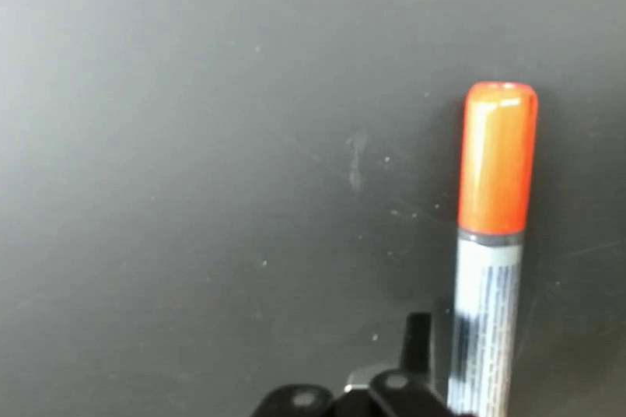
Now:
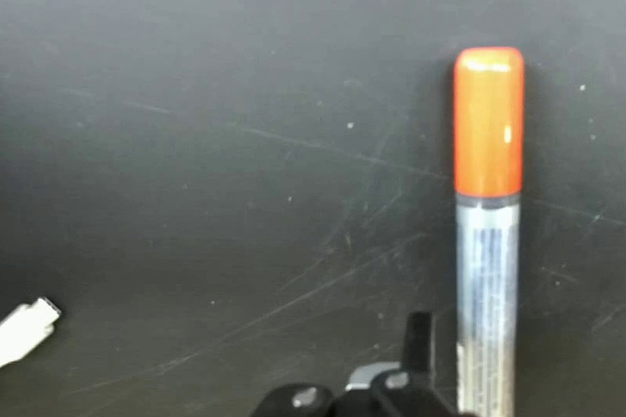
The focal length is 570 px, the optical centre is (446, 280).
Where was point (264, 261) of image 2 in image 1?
out of view
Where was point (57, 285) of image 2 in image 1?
out of view
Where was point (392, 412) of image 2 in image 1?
on the gripper
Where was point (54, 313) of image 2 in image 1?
out of view
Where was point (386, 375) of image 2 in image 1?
on the gripper
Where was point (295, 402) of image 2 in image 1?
on the gripper
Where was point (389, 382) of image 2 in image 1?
on the gripper
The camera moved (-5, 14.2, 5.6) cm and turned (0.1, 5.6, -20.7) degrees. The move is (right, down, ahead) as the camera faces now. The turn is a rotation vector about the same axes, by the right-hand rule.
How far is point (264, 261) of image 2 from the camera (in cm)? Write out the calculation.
In image 1: out of view, so can't triangulate
Depth ≈ 17.5 cm
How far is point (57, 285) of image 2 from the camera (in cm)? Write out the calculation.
In image 1: out of view, so can't triangulate
Depth ≈ 17.7 cm
